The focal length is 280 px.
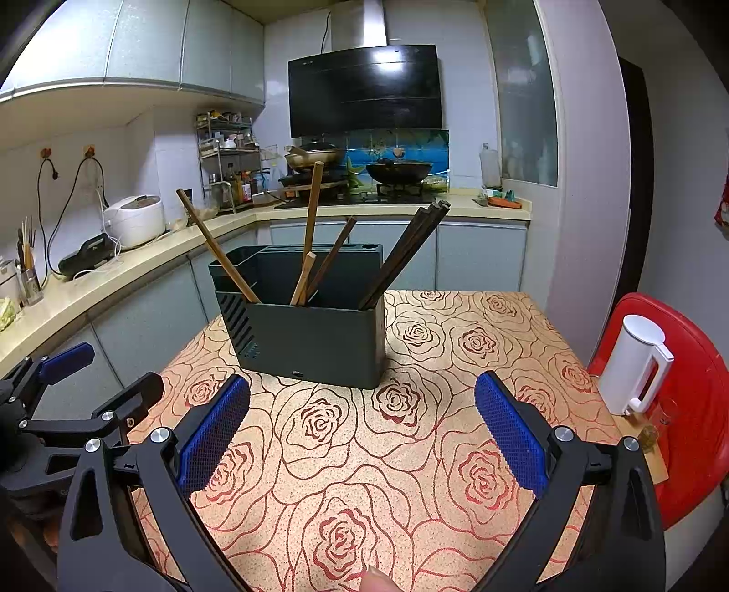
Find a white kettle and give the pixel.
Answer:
(636, 364)

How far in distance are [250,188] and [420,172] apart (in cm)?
94.2

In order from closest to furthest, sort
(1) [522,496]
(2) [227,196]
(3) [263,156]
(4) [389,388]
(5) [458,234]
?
(1) [522,496] < (4) [389,388] < (5) [458,234] < (2) [227,196] < (3) [263,156]

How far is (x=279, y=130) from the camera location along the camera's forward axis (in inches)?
58.28

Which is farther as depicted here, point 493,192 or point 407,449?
point 493,192

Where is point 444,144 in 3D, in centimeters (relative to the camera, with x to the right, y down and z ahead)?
(46.4, -86.9, 136.5)

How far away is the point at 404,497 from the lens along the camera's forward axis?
202 mm

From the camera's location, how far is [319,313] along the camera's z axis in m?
0.30

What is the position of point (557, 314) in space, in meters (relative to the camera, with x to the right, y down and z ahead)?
(0.692, 0.058, 0.820)

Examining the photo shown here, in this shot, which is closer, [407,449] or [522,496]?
[522,496]

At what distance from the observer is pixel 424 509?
18.9 centimetres

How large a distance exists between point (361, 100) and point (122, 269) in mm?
1360

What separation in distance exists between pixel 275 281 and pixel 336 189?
1.10 m

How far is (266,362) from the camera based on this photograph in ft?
1.18

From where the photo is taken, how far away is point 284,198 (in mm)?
1584

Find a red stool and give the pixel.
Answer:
[693,410]

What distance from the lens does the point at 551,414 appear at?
258 mm

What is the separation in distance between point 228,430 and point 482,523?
0.22m

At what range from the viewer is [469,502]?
0.19m
